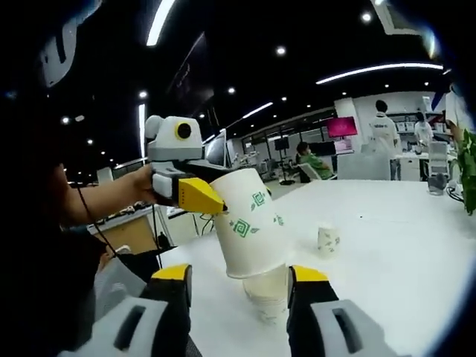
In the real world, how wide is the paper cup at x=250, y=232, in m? 0.05
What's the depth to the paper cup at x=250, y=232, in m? 0.12
